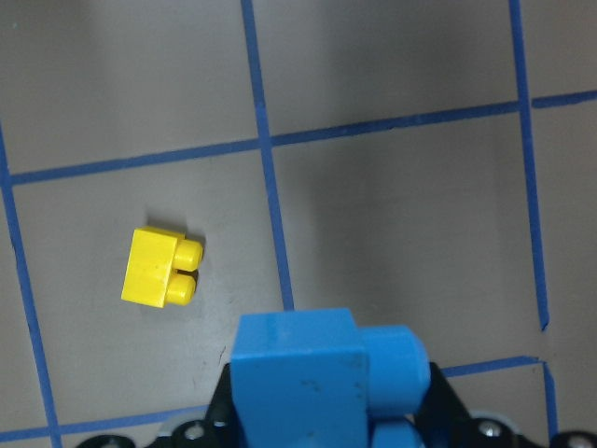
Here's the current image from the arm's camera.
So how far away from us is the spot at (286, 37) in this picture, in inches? About 15.3 in.
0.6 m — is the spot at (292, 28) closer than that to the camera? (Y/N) Y.
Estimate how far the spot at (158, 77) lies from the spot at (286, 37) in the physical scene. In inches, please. About 4.8 in.
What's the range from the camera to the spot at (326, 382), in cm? About 11.8 cm.
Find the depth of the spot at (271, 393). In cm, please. About 11.8 cm.
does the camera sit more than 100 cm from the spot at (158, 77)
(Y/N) N.
